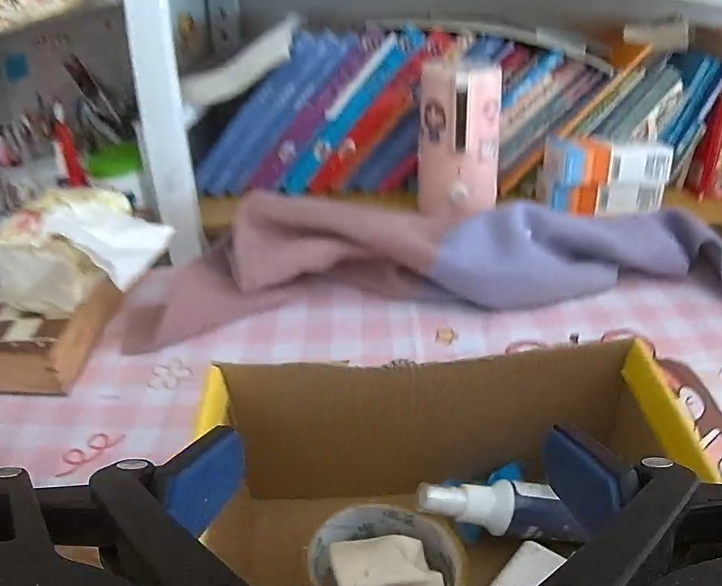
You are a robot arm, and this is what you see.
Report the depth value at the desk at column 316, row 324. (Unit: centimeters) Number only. 52.1
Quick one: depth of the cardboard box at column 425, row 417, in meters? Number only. 0.314
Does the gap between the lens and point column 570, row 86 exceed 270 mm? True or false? True
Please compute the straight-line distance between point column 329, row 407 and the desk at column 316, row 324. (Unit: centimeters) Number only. 21.5
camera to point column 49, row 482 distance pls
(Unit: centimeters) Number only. 36.6
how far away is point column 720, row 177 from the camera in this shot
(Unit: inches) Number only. 25.1
